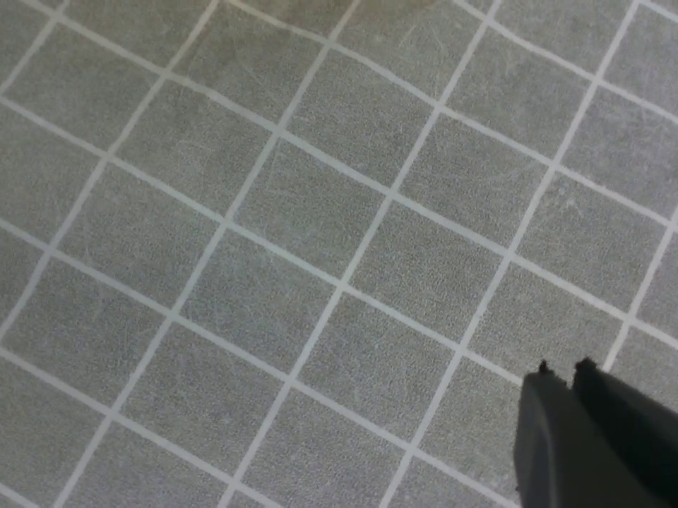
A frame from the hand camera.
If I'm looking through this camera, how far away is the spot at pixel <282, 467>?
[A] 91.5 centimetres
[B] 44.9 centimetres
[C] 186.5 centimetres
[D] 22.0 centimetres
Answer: D
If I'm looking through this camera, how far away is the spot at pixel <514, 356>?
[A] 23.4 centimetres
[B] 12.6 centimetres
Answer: A
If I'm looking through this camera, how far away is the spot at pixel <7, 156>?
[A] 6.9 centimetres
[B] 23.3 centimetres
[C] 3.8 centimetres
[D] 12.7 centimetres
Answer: B
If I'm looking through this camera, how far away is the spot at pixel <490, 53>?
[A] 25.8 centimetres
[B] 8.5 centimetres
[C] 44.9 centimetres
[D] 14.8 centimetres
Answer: A
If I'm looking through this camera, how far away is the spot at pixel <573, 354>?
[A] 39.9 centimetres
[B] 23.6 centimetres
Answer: B
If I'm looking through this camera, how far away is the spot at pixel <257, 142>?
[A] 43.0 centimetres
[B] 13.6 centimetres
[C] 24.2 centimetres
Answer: C
